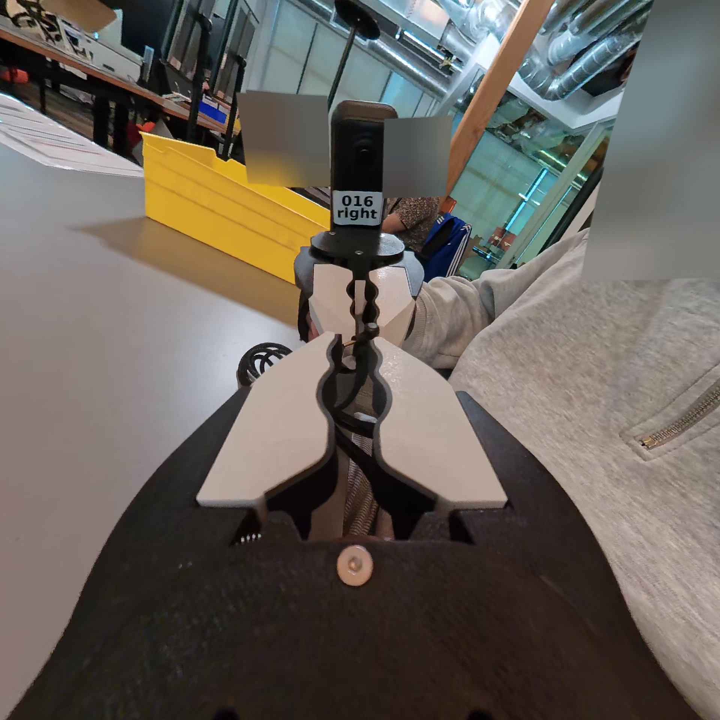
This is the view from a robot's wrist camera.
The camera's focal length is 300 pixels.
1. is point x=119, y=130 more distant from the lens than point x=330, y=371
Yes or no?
Yes
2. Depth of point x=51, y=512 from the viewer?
The depth is 134 mm.
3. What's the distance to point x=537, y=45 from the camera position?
Point x=537, y=45 sits about 2860 mm away.
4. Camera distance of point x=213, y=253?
Roughly 438 mm.
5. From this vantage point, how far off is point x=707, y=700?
121 mm or so.
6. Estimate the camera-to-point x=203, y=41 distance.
914 mm.
